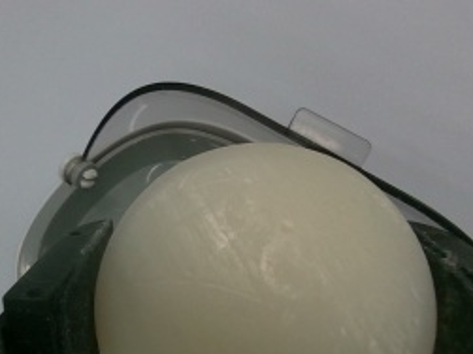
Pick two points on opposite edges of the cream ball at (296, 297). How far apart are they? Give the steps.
True size ≈ 6.5 cm
Edges: (97, 297), (434, 297)
Size in pixels = 434 − 97 = 337 px
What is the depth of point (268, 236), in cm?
7.3
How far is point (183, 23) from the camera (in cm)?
19.8
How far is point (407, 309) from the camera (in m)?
0.073
